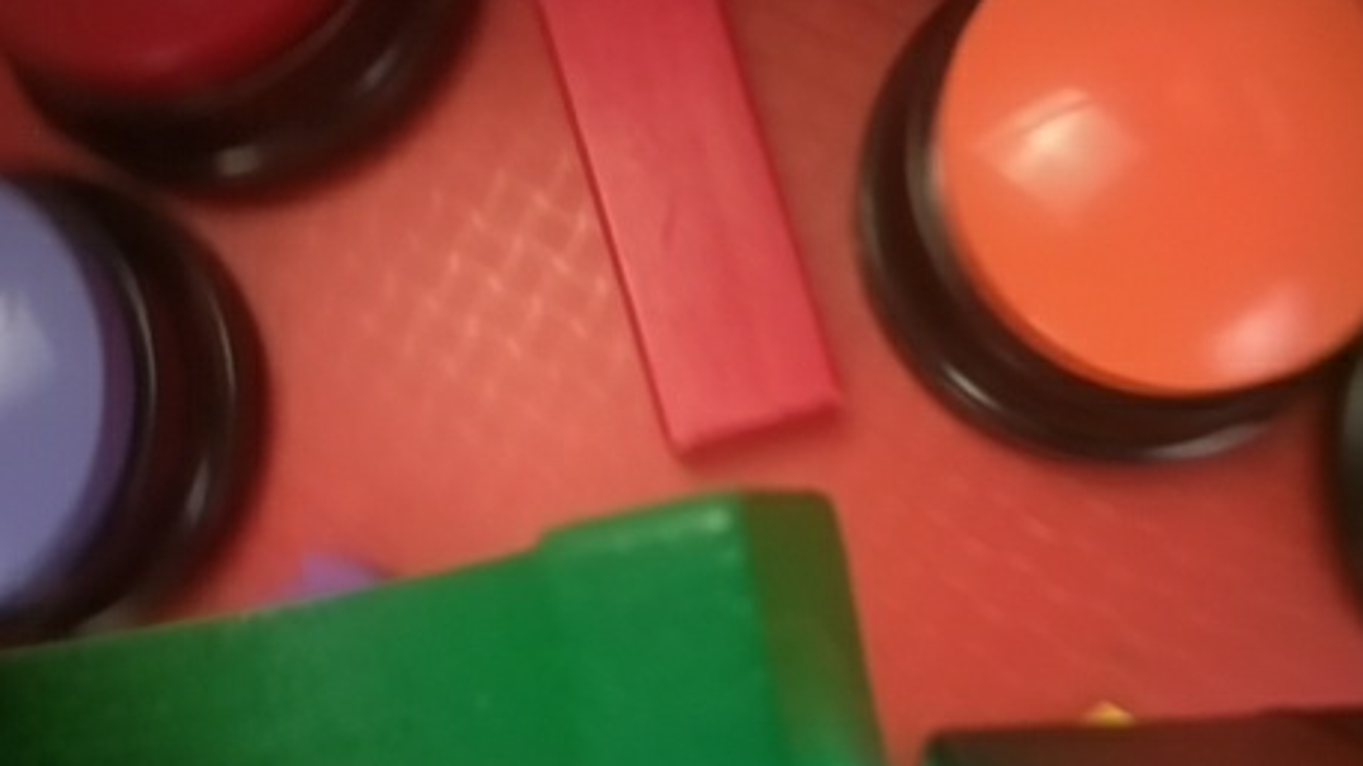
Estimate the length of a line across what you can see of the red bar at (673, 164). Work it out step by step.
Actual size ~ 2.8 cm
Edges: (595, 188), (762, 138)
Size in pixels = sqrt((762 - 595)**2 + (188 - 138)**2) = 174 px
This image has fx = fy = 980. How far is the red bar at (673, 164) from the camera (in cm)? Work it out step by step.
Distance = focal length * actual size / size in pixels = 980 * 2.8 / 174 = 15.8 cm
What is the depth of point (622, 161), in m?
0.155
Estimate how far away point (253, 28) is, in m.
0.143
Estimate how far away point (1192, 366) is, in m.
0.135
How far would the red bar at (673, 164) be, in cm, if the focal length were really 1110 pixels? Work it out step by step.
Distance = focal length * actual size / size in pixels = 1110 * 2.8 / 174 = 17.9 cm
